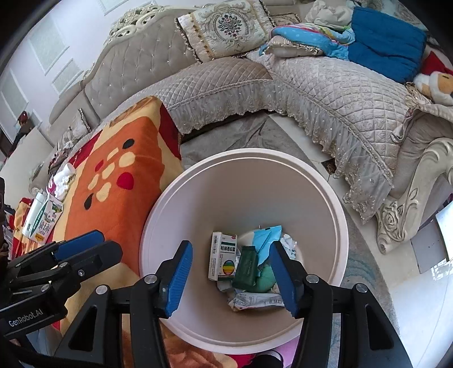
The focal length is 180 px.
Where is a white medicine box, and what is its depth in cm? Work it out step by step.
Pixel: (224, 256)
Edge pixels: (209, 255), (235, 258)
Span in pixels = √((235 − 209)² + (258 − 255)²) = 26 px
Physical span ≈ 5.6 cm
Distance = focal length × physical span ÷ span in pixels = 180 × 5.6 ÷ 26 = 38.8 cm
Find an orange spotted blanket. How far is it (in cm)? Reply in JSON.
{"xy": [119, 181], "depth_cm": 20.0}
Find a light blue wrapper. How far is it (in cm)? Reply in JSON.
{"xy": [266, 238], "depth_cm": 37.7}
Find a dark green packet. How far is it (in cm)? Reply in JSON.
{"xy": [248, 266], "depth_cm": 34.8}
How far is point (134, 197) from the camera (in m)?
0.202
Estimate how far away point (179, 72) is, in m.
0.995
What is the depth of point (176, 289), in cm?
7.9
